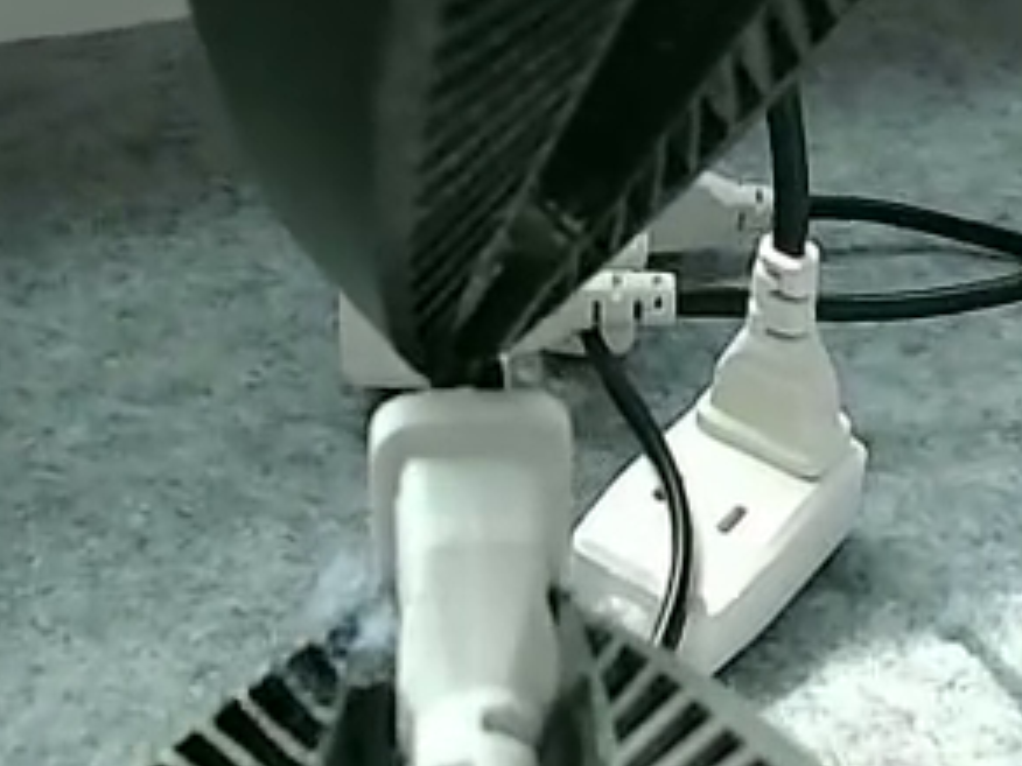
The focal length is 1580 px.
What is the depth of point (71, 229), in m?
0.39
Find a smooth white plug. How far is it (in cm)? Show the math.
Position in the image: (470, 470)
Edges: (397, 689), (558, 689)
Apparent size = 558 - 397 = 161 px
Actual size ≈ 1.2 cm
Depth = focal length × actual size / apparent size = 1580 × 1.2 / 161 = 11.8 cm
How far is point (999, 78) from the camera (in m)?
0.45
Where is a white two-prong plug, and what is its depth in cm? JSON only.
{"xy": [768, 452], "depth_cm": 27.6}
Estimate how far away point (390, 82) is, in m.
0.09
